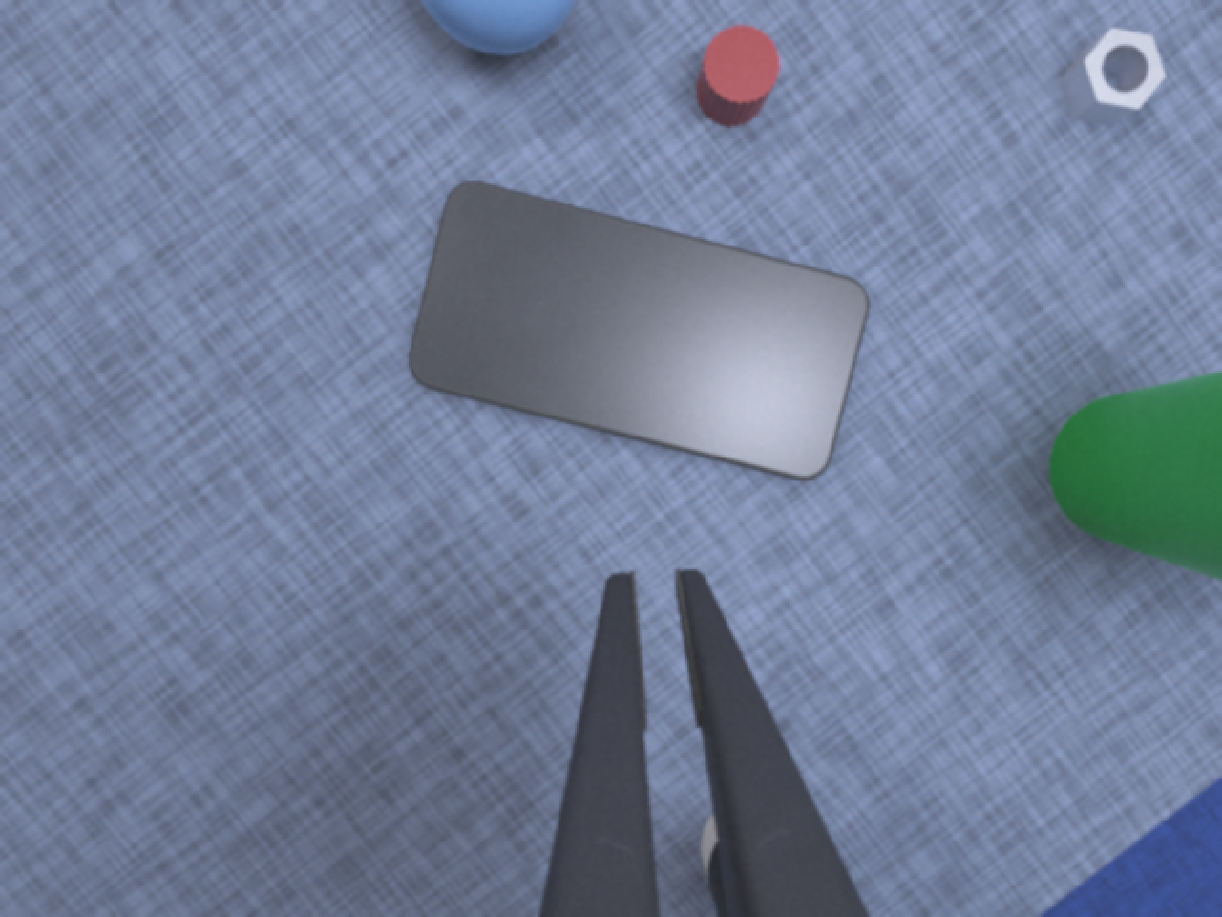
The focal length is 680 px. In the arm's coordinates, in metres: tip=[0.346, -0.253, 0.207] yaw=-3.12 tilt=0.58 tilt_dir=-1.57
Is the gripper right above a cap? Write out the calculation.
Cap: at (736, 75)
Where the gripper would land: (629, 517)
Gap right in the image: about 0.042 m
Gap up in the image: about 0.150 m
Image right, in the arm's axes = (cos(yaw), sin(yaw)) = (cos(-3.12), sin(-3.12)) = (-1.000, -0.022)
Image up, in the arm's axes = (-sin(yaw), cos(yaw)) = (0.022, -1.000)
Move = gap right * image right + gap up * image up = 0.042 * (-1.000, -0.022) + 0.150 * (0.022, -1.000) = (-0.039, -0.151) m
Goal = tip + move = (0.346, -0.253) + (-0.039, -0.151) = (0.307, -0.404) m
Distance to move = sqrt((-0.039)^2 + (-0.151)^2) = 0.156 m
Lined up (within 0.02 m)? 0.156 >= 0.02, so no
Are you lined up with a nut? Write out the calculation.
Nut: at (1127, 69)
Where the gripper would land: (629, 517)
Gap right in the image: about 0.188 m
Gap up in the image: about 0.154 m
Image right, in the arm's axes = (cos(yaw), sin(yaw)) = (cos(-3.12), sin(-3.12)) = (-1.000, -0.022)
Image up, in the arm's axes = (-sin(yaw), cos(yaw)) = (0.022, -1.000)
Move = gap right * image right + gap up * image up = 0.188 * (-1.000, -0.022) + 0.154 * (0.022, -1.000) = (-0.185, -0.158) m
Goal = tip + move = (0.346, -0.253) + (-0.185, -0.158) = (0.161, -0.411) m
Distance to move = sqrt((-0.185)^2 + (-0.158)^2) = 0.243 m
Lined up (within 0.02 m)? 0.243 >= 0.02, so no
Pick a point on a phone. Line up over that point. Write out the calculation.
Phone: at (638, 331)
Where the gripper would land: (629, 517)
Gap right in the image: about 0.006 m
Gap up in the image: about 0.067 m
Image right, in the arm's axes = (cos(yaw), sin(yaw)) = (cos(-3.12), sin(-3.12)) = (-1.000, -0.022)
Image up, in the arm's axes = (-sin(yaw), cos(yaw)) = (0.022, -1.000)
Move = gap right * image right + gap up * image up = 0.006 * (-1.000, -0.022) + 0.067 * (0.022, -1.000) = (-0.005, -0.067) m
Goal = tip + move = (0.346, -0.253) + (-0.005, -0.067) = (0.341, -0.320) m
Distance to move = sqrt((-0.005)^2 + (-0.067)^2) = 0.067 m
Lined up before moving (within 0.02 m)? 0.067 >= 0.02, so no
